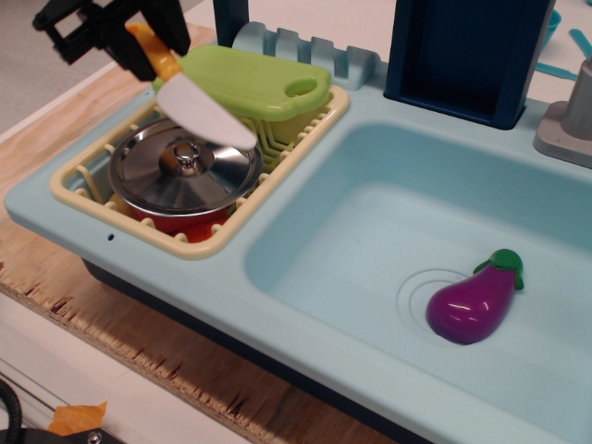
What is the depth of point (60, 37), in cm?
31.5
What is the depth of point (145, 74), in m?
0.355
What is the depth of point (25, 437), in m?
0.266
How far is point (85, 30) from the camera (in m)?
0.322
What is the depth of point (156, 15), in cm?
35.0
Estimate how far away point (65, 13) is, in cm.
30.4
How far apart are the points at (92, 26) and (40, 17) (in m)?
0.027
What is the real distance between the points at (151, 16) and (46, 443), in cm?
25.6
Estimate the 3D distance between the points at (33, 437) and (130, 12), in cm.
23.7
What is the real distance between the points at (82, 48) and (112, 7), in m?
0.030
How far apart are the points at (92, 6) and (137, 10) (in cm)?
2.6
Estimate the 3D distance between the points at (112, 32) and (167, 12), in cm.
3.7
